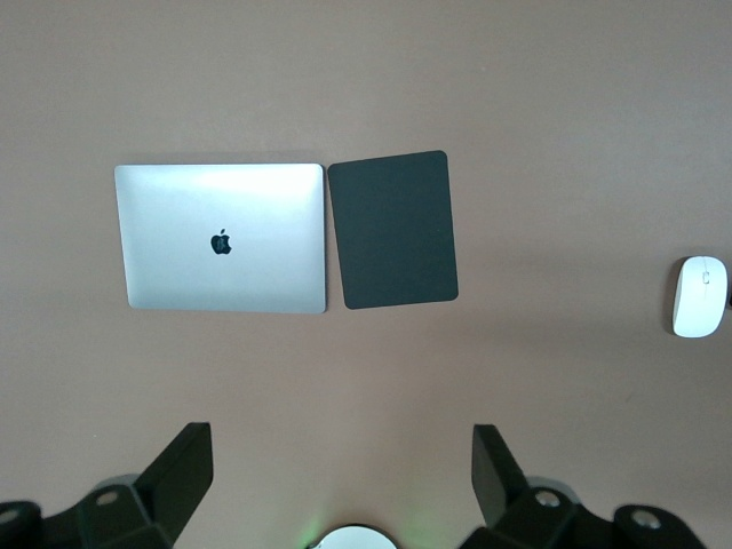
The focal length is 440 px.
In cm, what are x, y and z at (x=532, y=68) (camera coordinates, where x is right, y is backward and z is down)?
(21.0, -56.7, -27.2)

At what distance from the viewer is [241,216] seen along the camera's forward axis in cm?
62.7

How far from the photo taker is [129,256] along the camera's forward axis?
2.159 feet

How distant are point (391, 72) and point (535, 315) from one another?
387 millimetres

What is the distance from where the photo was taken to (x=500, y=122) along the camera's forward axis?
1.913 ft

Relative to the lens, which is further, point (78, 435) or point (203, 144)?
point (78, 435)

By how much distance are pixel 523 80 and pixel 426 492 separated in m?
0.619

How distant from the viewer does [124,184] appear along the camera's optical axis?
0.636 meters

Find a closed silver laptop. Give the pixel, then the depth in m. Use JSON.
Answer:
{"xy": [223, 238], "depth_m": 0.637}

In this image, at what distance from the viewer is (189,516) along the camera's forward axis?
13.4 cm

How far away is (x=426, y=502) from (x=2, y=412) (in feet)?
2.345

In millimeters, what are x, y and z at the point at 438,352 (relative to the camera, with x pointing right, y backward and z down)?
(101, -652, 108)

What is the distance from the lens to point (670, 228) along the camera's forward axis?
0.592 m

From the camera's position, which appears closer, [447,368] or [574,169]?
[574,169]

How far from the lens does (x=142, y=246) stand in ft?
2.141

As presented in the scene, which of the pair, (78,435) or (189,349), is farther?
(78,435)

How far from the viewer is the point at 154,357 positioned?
691mm

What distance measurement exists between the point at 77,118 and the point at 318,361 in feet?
1.621
